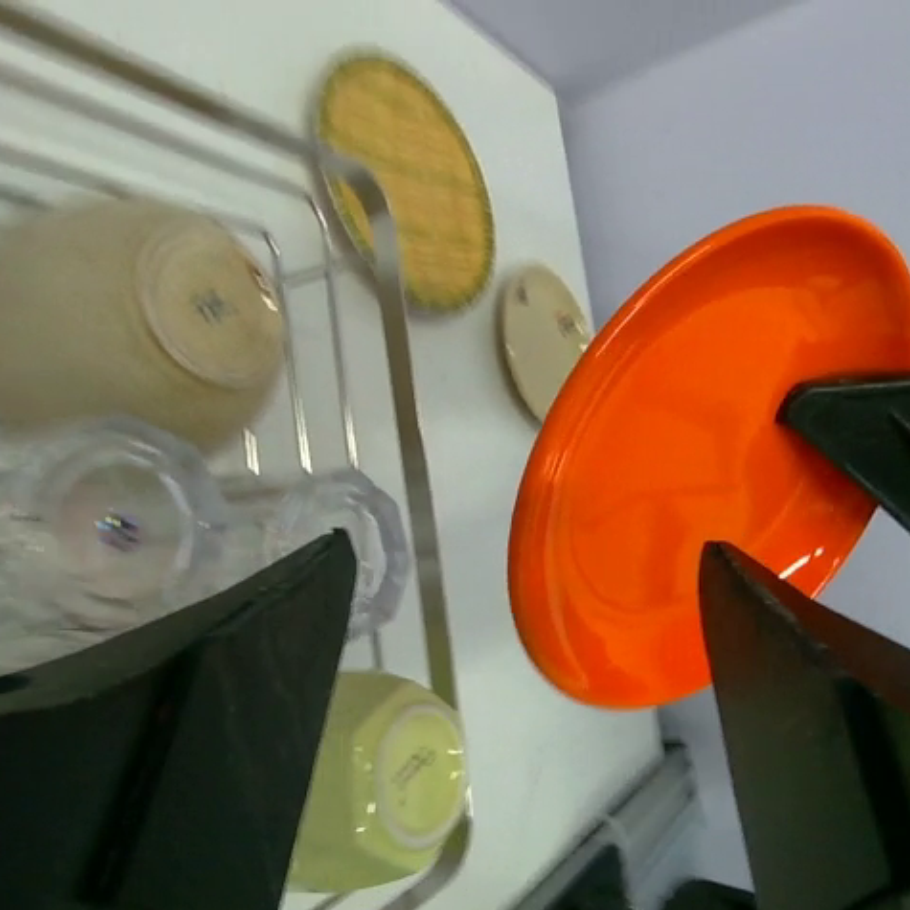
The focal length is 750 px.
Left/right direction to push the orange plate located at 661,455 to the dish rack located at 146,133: left.
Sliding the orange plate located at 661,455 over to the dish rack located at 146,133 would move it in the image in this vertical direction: up.
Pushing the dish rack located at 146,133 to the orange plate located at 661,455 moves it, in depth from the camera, closer
